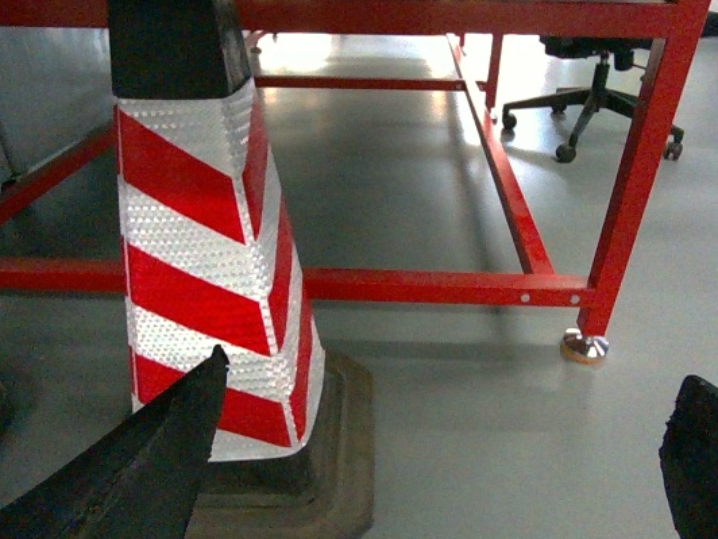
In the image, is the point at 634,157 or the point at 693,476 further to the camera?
the point at 634,157

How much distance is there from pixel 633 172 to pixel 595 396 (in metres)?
0.358

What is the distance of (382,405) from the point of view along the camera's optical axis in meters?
0.840

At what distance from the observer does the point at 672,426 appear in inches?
3.72

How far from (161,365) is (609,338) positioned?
765 mm

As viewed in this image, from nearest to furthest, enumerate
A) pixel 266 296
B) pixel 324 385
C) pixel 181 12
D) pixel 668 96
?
pixel 181 12 → pixel 266 296 → pixel 668 96 → pixel 324 385

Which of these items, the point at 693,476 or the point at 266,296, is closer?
the point at 693,476

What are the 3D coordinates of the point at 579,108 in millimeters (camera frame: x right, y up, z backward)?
(932, 680, -2222)

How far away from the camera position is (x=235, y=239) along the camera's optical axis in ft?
1.708

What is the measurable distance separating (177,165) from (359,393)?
0.468 metres

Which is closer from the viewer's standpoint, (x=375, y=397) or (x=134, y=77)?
(x=134, y=77)

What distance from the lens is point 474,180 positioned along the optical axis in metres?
1.567

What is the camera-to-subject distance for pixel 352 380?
33.22 inches

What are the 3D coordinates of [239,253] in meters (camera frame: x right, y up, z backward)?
(-0.115, 0.016, -0.527)

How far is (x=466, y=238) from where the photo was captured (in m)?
1.263

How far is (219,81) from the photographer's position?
1.523 feet

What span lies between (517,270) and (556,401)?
36.2 cm

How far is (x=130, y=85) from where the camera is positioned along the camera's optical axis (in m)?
0.463

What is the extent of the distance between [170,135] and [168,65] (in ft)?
0.193

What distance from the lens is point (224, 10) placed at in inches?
18.36

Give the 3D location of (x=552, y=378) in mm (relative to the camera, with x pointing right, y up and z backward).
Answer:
(320, -181, -881)

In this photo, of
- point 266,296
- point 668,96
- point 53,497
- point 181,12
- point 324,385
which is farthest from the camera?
point 324,385

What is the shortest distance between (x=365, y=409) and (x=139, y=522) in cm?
74.8
